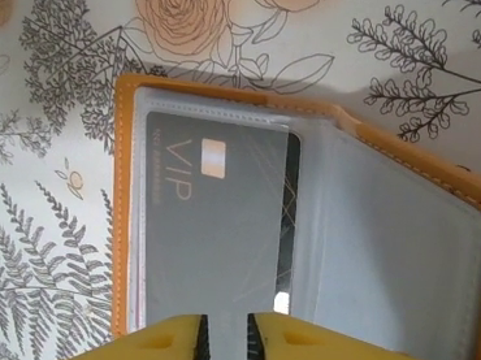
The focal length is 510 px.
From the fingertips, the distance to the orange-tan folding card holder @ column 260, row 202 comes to 62 mm.
